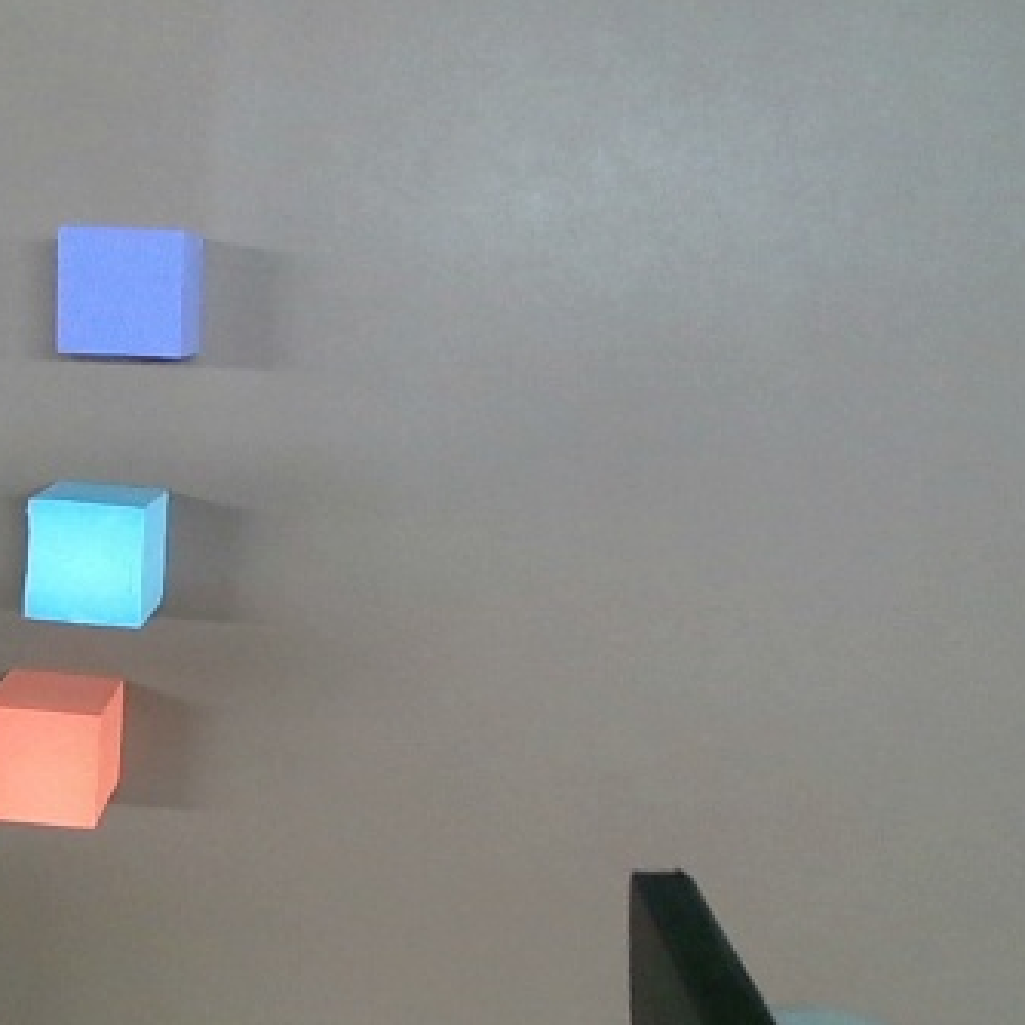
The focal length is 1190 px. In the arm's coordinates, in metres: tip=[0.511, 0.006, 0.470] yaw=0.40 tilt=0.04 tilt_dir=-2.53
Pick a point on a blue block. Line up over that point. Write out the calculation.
Blue block: pixel (130, 283)
Going straight down, the gripper lands at: (367, 467)
Error right in the image ≈ -0.109 m
Error up in the image ≈ 0.096 m
Image right, in the arm's axes = (cos(yaw), sin(yaw)) = (cos(0.40), sin(0.40)) = (0.921, 0.389)
Image up, in the arm's axes = (-sin(yaw), cos(yaw)) = (-0.389, 0.921)
Move = error right * image right + error up * image up = -0.109 * (0.921, 0.389) + 0.096 * (-0.389, 0.921) = (-0.138, 0.046) m
Goal = tip + move = (0.511, 0.006) + (-0.138, 0.046) = (0.373, 0.052) m
Distance to move = sqrt((-0.138)^2 + 0.046^2) = 0.145 m
Already lined up (within 0.02 m)? 0.145 >= 0.02, so no
